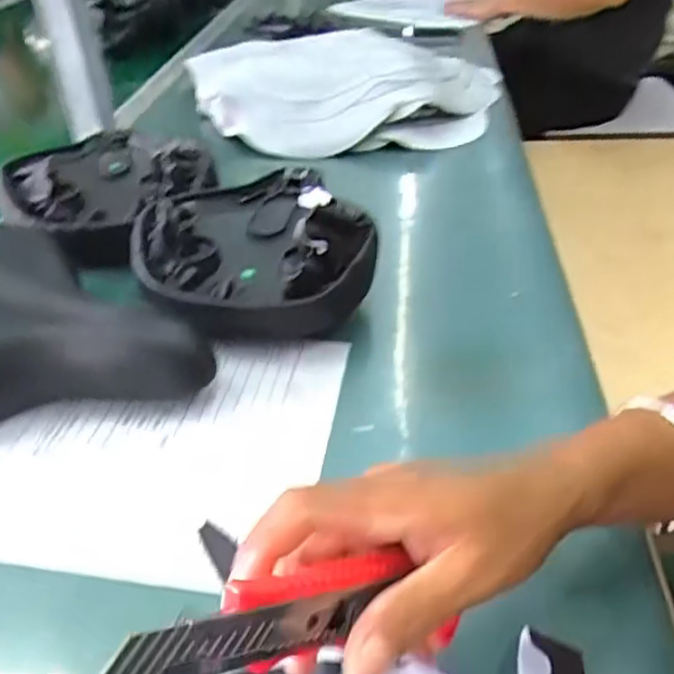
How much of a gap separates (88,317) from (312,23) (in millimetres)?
930

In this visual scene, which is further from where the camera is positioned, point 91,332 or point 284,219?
point 284,219

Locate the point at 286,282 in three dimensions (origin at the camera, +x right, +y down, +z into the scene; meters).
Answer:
(-0.035, -0.038, 0.457)

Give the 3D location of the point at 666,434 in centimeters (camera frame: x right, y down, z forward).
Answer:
(14.9, 4.4, 30.0)

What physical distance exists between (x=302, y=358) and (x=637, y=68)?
52.49 inches

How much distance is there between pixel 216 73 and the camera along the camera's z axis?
880 millimetres

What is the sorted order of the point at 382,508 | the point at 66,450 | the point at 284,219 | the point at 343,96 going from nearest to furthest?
the point at 382,508 < the point at 66,450 < the point at 284,219 < the point at 343,96

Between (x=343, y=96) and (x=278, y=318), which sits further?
(x=343, y=96)

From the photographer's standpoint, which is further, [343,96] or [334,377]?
[343,96]

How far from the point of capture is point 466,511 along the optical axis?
0.24m

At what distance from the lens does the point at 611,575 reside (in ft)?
1.12

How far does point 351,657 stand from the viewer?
0.22m

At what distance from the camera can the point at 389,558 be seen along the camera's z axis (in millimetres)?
246

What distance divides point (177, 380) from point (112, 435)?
0.05 m

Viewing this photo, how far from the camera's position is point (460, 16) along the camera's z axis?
1294 mm

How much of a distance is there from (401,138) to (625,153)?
747 millimetres

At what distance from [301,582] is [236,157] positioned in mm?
650

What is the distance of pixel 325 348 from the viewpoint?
49.0 cm

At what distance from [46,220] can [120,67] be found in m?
0.71

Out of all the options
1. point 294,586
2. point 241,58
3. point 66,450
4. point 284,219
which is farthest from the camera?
point 241,58

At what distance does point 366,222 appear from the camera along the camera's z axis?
50.2 cm

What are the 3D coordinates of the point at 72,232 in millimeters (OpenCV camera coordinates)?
(-216, -85, 540)

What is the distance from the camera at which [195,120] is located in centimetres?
89.0
